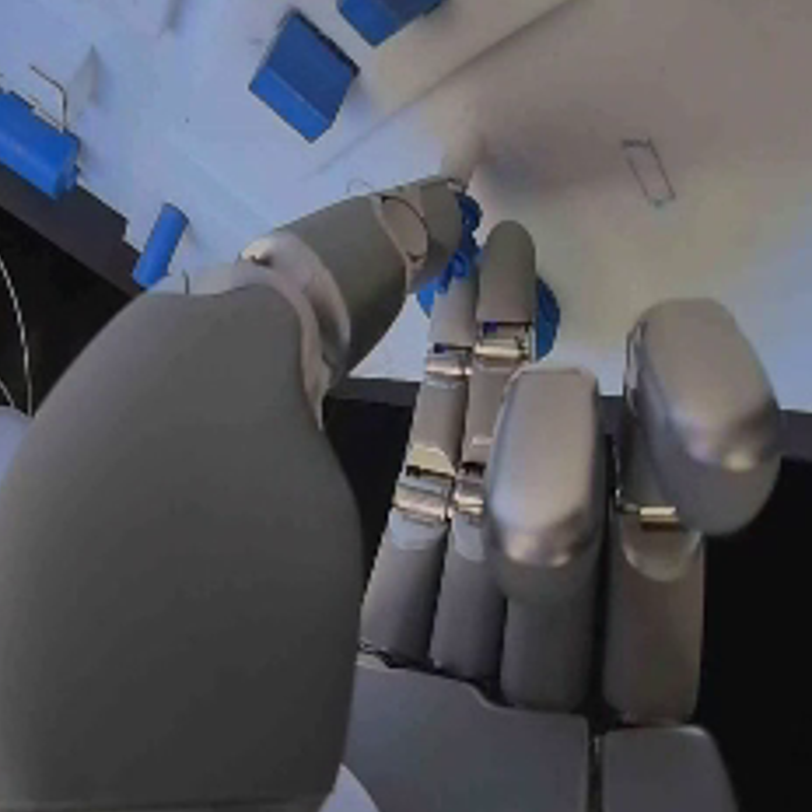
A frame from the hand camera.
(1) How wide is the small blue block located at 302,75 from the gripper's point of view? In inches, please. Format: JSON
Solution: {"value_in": 0.8}
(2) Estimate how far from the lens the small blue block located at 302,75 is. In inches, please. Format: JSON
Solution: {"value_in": 4.2}
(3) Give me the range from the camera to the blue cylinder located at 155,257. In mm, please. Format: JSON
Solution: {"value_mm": 244}
